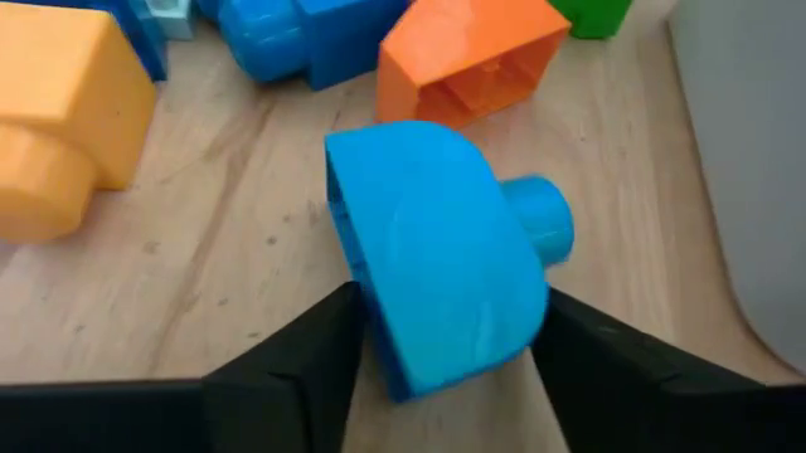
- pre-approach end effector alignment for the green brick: 65 mm right, 79 mm up.
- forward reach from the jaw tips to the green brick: 92 mm.
